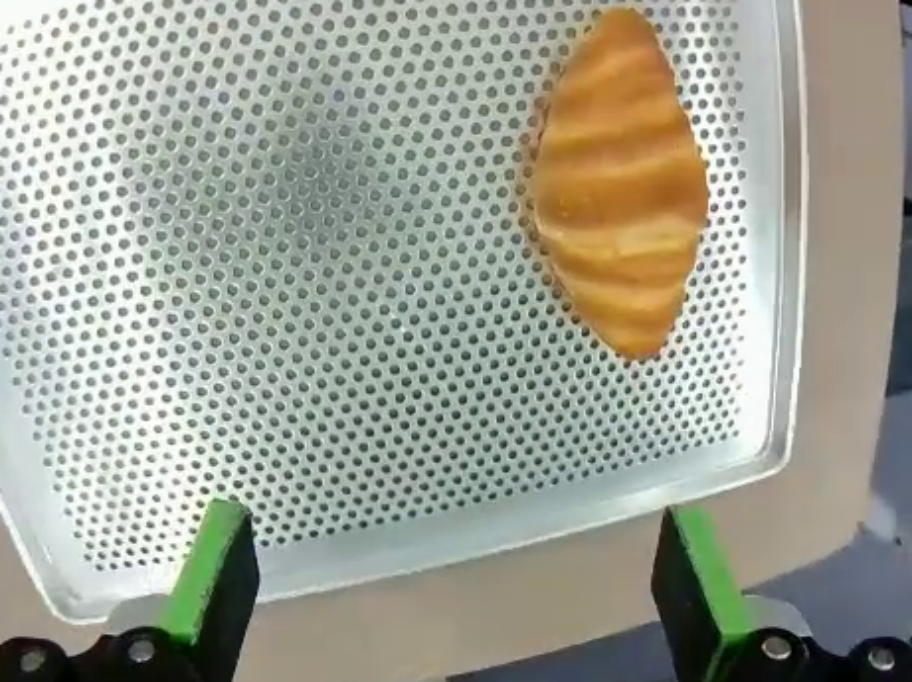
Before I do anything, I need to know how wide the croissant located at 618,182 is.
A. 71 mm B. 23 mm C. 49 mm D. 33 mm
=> A. 71 mm
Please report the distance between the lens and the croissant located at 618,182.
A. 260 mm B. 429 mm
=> A. 260 mm
